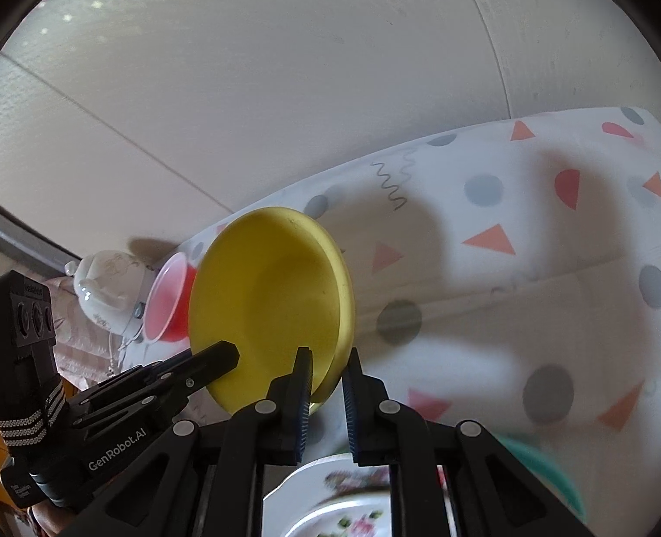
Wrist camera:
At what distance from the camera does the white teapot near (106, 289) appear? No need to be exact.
Roughly 31 centimetres
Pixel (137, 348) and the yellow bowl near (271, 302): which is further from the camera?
Pixel (137, 348)
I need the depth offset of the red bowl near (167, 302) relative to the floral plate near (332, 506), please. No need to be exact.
Roughly 22 centimetres
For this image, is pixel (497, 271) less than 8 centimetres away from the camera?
No
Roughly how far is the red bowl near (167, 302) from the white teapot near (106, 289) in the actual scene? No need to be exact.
Roughly 14 centimetres
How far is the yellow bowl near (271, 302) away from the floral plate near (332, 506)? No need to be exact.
Roughly 13 centimetres
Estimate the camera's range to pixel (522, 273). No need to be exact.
Roughly 13 centimetres
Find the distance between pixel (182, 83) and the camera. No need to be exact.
Roughly 19 centimetres
